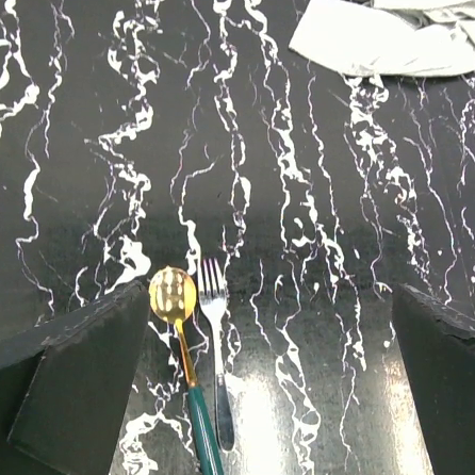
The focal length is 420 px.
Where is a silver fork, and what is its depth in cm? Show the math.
Position in the image: (211, 280)
Endpoints: (210, 259), (226, 449)
Size in the image = √((226 − 210)² + (449 − 259)²) = 191 px
Actual size ≈ 16.3 cm
Distance = focal length × actual size / size in the image = 420 × 16.3 / 191 = 35.8 cm
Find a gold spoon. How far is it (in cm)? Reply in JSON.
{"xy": [172, 288], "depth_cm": 35.3}
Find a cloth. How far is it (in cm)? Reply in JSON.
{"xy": [427, 28], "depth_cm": 53.4}
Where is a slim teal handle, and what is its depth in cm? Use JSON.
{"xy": [205, 438], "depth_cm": 33.5}
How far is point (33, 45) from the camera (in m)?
0.41
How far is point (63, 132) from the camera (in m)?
0.39
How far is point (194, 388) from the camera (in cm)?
34.4
